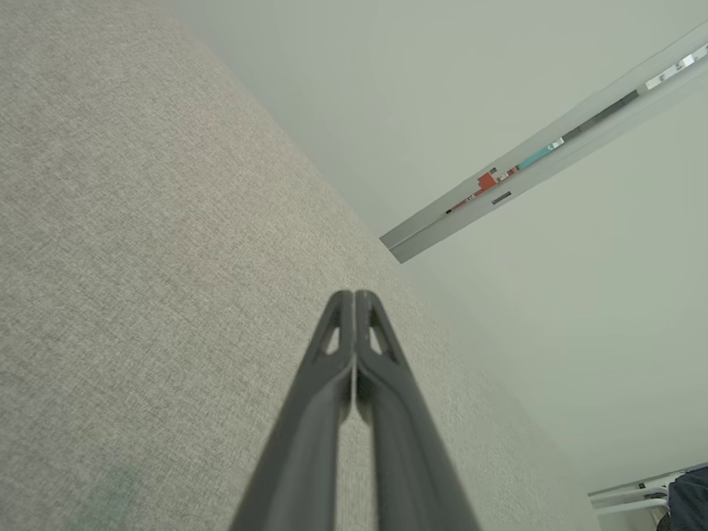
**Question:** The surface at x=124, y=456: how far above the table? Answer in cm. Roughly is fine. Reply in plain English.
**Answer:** Its height is 0 cm.

